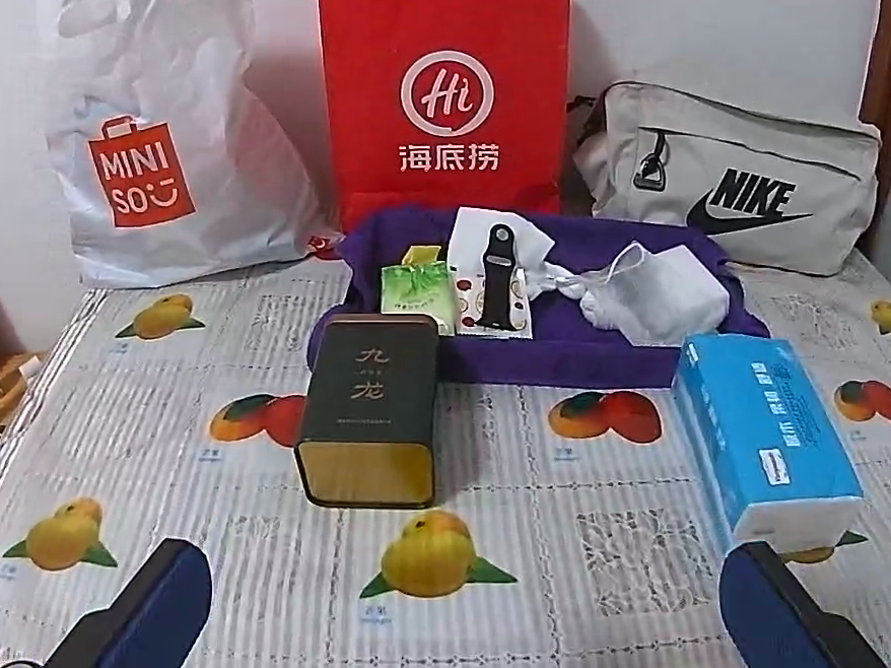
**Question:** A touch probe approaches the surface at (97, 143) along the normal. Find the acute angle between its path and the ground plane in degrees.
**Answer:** 4

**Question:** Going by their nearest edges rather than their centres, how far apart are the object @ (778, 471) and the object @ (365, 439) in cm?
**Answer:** 17.0

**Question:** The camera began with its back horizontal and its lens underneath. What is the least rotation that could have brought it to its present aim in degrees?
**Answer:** 53

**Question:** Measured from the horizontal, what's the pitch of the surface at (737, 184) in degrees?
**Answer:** 65

